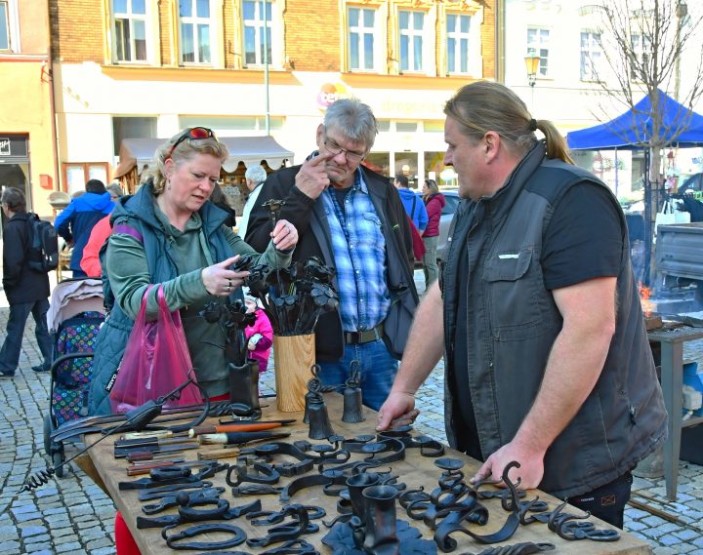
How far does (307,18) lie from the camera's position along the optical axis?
794 inches

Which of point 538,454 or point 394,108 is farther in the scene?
point 394,108

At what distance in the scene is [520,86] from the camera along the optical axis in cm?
2294

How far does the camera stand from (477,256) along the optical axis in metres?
2.04

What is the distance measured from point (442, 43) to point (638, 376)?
21094mm

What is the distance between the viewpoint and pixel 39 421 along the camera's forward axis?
5793 mm

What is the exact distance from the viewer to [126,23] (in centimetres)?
1855

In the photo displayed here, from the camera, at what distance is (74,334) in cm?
482

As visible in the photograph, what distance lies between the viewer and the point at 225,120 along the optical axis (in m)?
19.7

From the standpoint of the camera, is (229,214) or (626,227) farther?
(229,214)

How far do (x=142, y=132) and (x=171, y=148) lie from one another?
1719cm

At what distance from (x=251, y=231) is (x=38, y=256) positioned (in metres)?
4.54

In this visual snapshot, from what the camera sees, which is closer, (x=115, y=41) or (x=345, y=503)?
(x=345, y=503)

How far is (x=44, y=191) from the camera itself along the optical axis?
1761 centimetres

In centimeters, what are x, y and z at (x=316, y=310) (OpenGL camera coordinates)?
(-11, -11, -250)

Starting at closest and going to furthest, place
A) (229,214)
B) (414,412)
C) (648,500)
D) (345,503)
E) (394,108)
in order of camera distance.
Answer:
(345,503) < (414,412) < (229,214) < (648,500) < (394,108)

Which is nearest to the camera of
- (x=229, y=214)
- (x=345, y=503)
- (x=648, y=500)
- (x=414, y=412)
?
(x=345, y=503)

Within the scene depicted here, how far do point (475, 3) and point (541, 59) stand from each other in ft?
8.24

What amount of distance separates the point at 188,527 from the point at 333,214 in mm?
1660

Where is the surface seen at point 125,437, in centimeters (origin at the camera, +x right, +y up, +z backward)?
(-64, -46, -225)

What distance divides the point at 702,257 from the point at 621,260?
6.54 metres

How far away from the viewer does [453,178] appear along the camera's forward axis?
2158 cm

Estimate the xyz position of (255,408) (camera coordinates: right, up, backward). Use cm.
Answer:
(-31, -42, -252)
